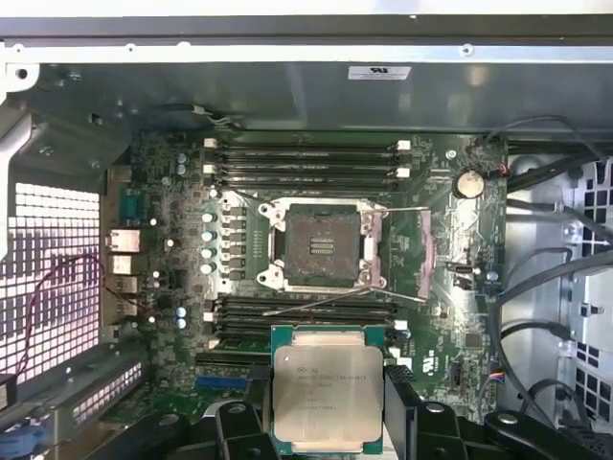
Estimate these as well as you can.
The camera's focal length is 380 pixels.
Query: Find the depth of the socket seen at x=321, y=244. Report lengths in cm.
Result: 30.4
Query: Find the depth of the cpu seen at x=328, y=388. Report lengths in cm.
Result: 14.4
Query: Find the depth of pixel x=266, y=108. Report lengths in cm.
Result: 26.4
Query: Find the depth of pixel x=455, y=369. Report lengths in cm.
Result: 30.2
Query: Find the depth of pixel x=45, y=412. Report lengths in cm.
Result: 20.8
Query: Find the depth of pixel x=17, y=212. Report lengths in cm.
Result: 20.6
